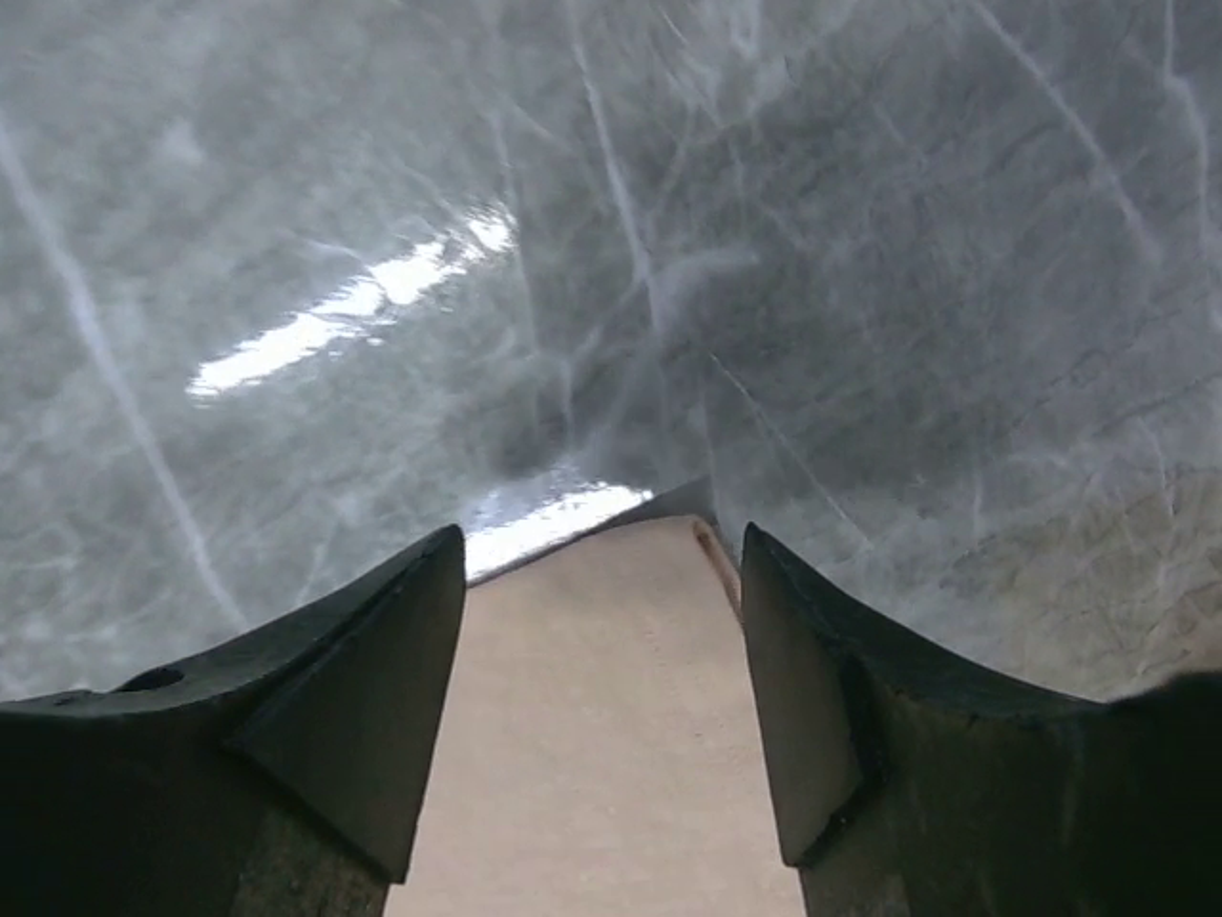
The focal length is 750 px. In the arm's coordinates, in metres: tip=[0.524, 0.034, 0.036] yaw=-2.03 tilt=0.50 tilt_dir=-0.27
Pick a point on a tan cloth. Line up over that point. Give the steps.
Tan cloth: at (600, 788)
Where the gripper would land: (610, 510)
Error right in the image ~ -0.004 m
Error up in the image ~ -0.083 m
Image right, in the arm's axes = (cos(yaw), sin(yaw)) = (cos(-2.03), sin(-2.03)) = (-0.443, -0.896)
Image up, in the arm's axes = (-sin(yaw), cos(yaw)) = (0.896, -0.443)
Move = error right * image right + error up * image up = -0.004 * (-0.443, -0.896) + (-0.083) * (0.896, -0.443) = (-0.073, 0.040) m
Goal = tip + move = (0.524, 0.034) + (-0.073, 0.040) = (0.451, 0.074) m
Distance to move = sqrt((-0.073)**2 + 0.040**2) = 0.083 m
Lined up already (within 0.02 m)? 0.083 >= 0.02, so no
